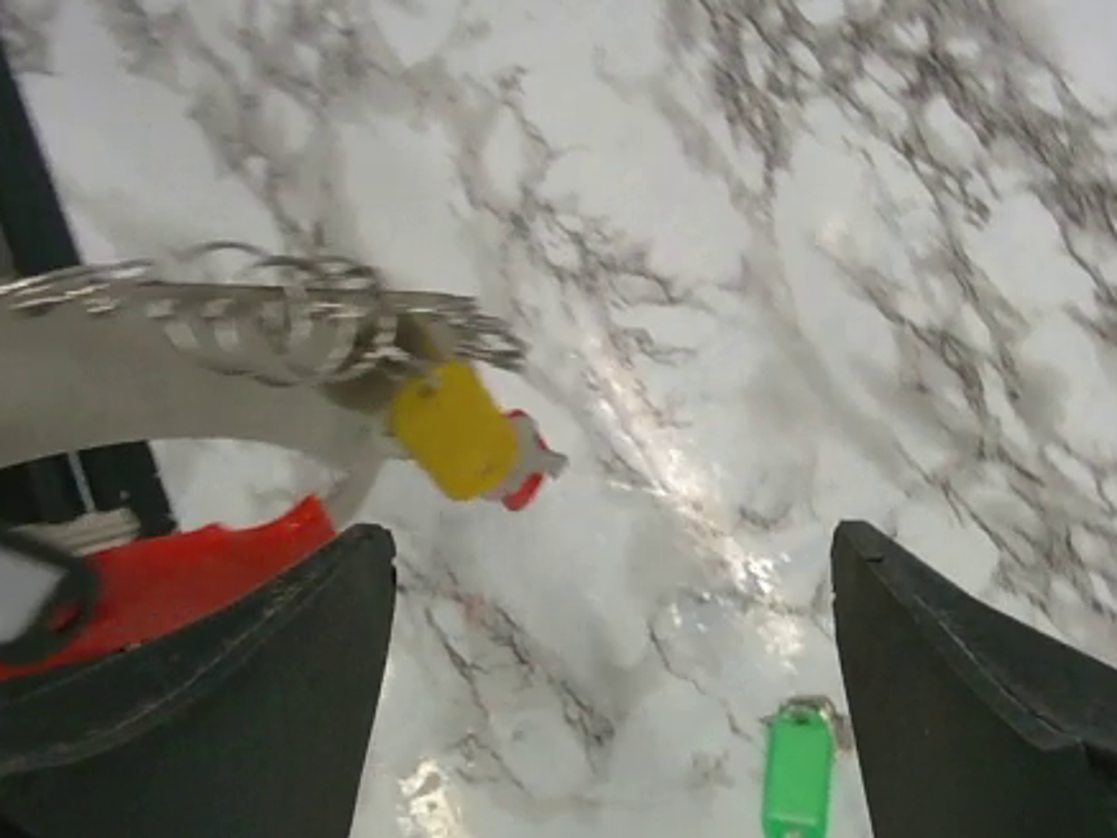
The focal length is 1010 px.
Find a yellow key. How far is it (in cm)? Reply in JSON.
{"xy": [446, 420], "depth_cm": 21.8}
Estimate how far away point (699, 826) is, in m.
0.35
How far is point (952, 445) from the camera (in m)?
0.39
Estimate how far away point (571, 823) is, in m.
0.35
